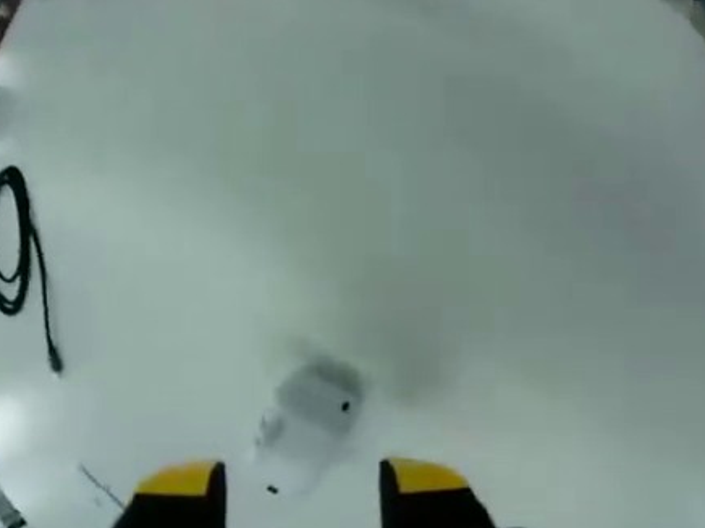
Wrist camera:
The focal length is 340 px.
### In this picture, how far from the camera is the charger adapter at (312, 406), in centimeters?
12.7cm

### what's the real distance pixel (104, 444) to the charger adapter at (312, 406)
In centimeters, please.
22.5cm

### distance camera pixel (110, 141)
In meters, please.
0.171m

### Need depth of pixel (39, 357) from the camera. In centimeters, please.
21.1cm

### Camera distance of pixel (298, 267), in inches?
6.0in

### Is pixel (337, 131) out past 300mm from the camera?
no

